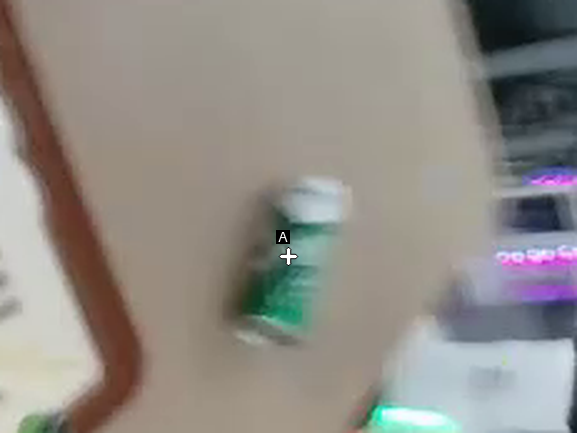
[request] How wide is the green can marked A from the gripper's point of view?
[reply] 2.5 inches
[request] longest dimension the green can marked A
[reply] 5.4 inches
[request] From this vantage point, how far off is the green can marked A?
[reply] 27.1 inches
